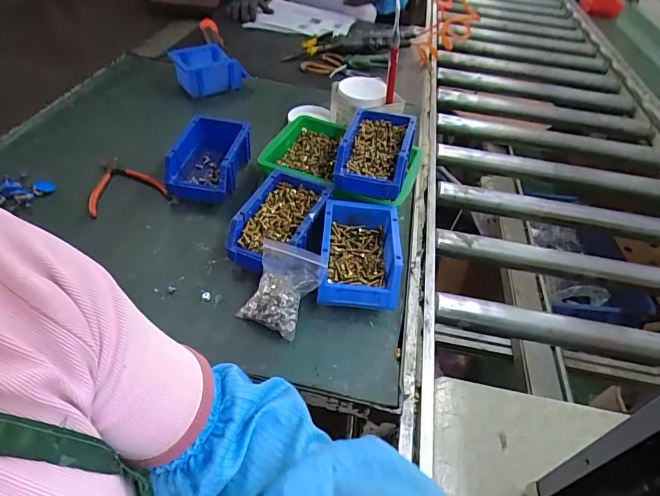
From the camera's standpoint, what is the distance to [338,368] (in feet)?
1.662

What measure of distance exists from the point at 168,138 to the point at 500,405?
0.731 meters

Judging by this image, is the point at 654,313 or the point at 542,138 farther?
the point at 654,313

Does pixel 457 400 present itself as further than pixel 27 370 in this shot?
Yes

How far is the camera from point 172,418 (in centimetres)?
25.5

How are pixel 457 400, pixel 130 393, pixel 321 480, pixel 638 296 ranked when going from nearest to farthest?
1. pixel 130 393
2. pixel 321 480
3. pixel 457 400
4. pixel 638 296

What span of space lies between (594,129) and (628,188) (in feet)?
1.029

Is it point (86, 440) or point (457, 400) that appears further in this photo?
point (457, 400)

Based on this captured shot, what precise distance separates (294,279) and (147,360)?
11.06 inches

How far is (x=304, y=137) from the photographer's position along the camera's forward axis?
746 millimetres

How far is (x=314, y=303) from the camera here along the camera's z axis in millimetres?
551

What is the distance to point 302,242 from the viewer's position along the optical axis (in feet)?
1.835

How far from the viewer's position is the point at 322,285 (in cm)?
53.8

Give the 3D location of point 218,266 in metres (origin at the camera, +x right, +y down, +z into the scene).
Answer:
(-0.163, 0.026, 0.603)

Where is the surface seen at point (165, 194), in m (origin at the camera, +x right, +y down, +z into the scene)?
(-0.271, -0.089, 0.681)

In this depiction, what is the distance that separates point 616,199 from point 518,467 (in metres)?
0.784

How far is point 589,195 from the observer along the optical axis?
3.263ft

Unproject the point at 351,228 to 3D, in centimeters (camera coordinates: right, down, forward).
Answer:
(3.2, -2.9, 62.2)

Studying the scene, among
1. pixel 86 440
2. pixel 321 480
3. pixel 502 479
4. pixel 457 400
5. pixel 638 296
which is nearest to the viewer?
pixel 86 440

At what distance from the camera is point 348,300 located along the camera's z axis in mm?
547

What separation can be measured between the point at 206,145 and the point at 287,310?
15.75 inches

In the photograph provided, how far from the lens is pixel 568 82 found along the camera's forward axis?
1341mm

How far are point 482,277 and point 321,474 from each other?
3.636 feet
